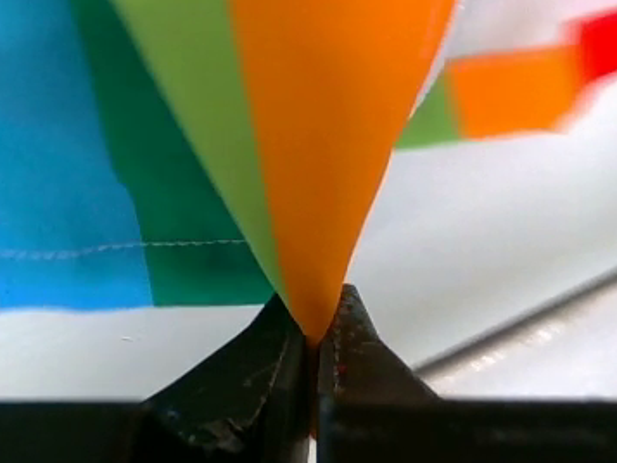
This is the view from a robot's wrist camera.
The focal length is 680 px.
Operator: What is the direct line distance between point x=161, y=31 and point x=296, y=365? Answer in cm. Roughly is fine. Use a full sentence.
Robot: Measured point to point, point x=161, y=31 and point x=296, y=365 are 8 cm apart.
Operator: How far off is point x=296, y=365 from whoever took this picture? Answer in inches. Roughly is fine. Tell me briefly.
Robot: Point x=296, y=365 sits 4 in from the camera.
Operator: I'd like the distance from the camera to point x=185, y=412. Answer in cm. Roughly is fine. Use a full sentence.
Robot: From where the picture was taken, point x=185, y=412 is about 8 cm away.
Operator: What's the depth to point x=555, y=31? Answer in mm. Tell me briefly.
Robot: Looking through the camera, point x=555, y=31 is about 203 mm away.
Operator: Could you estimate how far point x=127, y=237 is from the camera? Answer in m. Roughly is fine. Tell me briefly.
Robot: The distance from the camera to point x=127, y=237 is 0.18 m.
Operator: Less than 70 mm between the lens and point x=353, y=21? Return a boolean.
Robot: False
